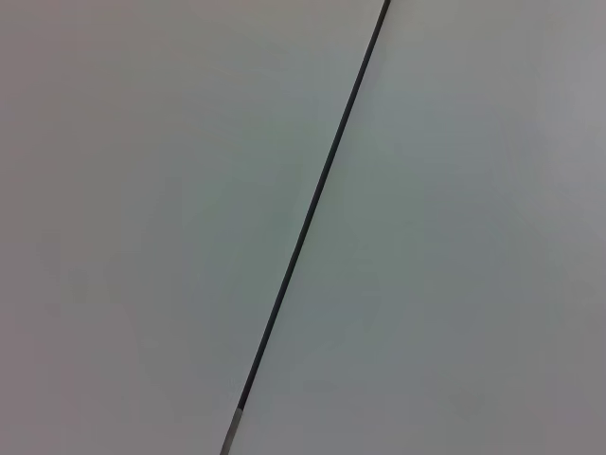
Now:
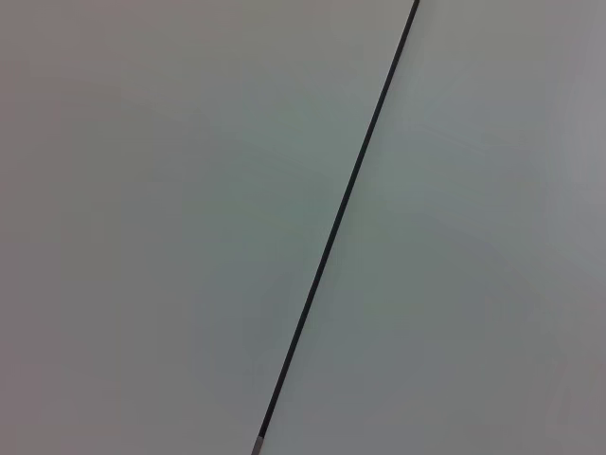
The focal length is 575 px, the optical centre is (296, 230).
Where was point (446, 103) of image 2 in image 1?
[437, 55]
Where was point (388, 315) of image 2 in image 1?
[374, 281]
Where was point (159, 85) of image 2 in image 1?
[124, 31]
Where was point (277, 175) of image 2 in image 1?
[255, 132]
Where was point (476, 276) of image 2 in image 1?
[467, 239]
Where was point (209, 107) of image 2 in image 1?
[180, 56]
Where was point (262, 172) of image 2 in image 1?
[239, 128]
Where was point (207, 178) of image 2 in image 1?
[179, 134]
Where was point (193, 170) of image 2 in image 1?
[163, 124]
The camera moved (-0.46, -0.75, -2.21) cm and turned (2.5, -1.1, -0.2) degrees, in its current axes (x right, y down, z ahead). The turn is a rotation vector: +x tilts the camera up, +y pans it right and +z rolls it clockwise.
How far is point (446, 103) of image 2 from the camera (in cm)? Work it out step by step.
Same point in image 1: (437, 55)
Lens distortion: small
Corrected for the turn = (437, 55) rotated by (-2.5, 1.1, 0.2) degrees = (448, 82)
Shift in y = 82 - 103 = -21 px
Pixels from centre = 82 - 230 = -148 px
Depth = (focal length * move down - pixels from centre * move ahead) / shift = (575 * (-0.75) - (-148) * (-2.21)) / (-21) = (-431.25 - 327.08) / (-21) = -758.33 / (-21) = 36.1 cm
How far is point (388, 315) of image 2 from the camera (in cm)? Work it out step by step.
Same point in image 1: (374, 281)
Lens distortion: small
Corrected for the turn = (374, 281) rotated by (-2.5, 1.1, 0.2) degrees = (385, 307)
Shift in y = 307 - 315 = -8 px, too small to triangulate
Estimated depth ≈ 33.5 cm
